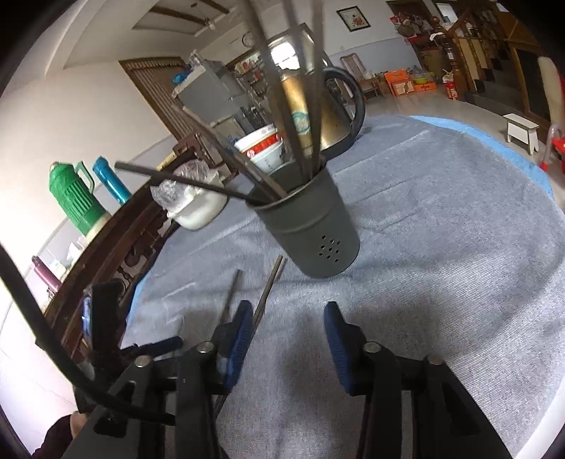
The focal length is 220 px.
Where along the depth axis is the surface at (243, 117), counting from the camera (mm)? 2469 millimetres.
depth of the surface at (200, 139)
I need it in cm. Close to 145.5 centimetres.
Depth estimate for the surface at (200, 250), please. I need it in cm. 44.3 centimetres or so.
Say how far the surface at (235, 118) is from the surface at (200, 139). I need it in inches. The distance is about 53.6 inches.
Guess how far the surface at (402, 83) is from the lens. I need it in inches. It's about 100.5 inches away.
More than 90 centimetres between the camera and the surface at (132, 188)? yes
